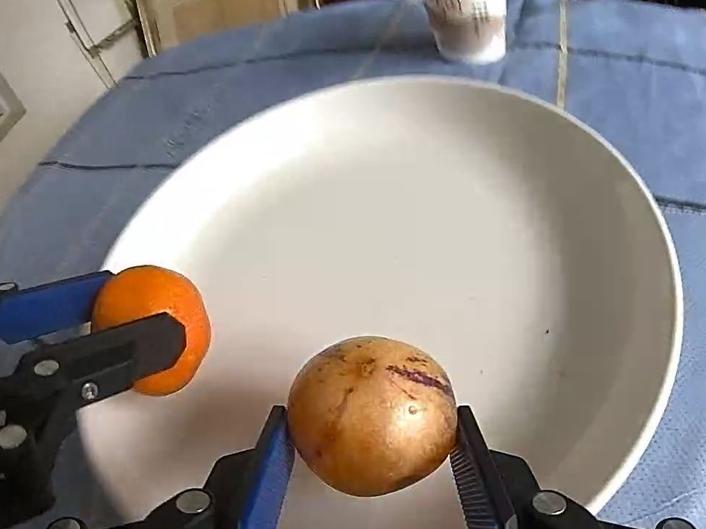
Question: To start with the leftmost of the two items in the image, which should the arm pick up, the orange fruit at (137, 292) or the big tan fruit at (372, 404)?
Answer: the orange fruit

Question: If you cut the picture in two and binned the half with the part of the white plate at (461, 220), which half, left or right, did you bin?
Answer: right

Question: Reading the scene left to right like a line of text, which comes first, the orange fruit at (137, 292) or the big tan fruit at (372, 404)?
Answer: the orange fruit

Question: If the goal is to get the white plate at (461, 220) farther from the photo's vertical midline, should I tap its right or left side?
Answer: left

Question: Suppose the image is mirrored top-to-bottom; is the orange fruit at (137, 292) then positioned higher in it than the big tan fruit at (372, 404)?
Answer: no

